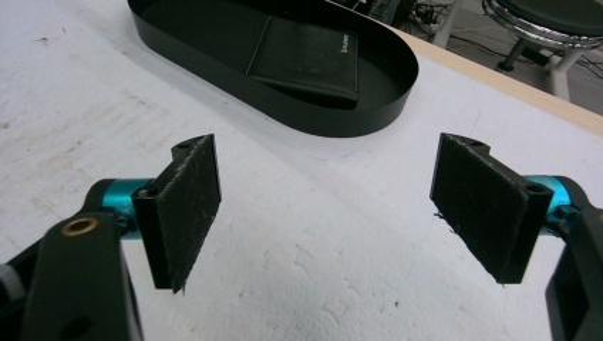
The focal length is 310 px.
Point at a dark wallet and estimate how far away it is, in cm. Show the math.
Location: (305, 60)
Edges: (255, 51), (356, 73)
Size in pixels = sqrt((356 - 255)**2 + (73 - 51)**2) = 103 px
True size ~ 9.4 cm
Depth = focal length * true size / size in pixels = 310 * 9.4 / 103 = 28.3 cm
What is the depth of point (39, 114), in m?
0.231
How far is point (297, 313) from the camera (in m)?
0.166
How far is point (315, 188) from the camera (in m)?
0.217
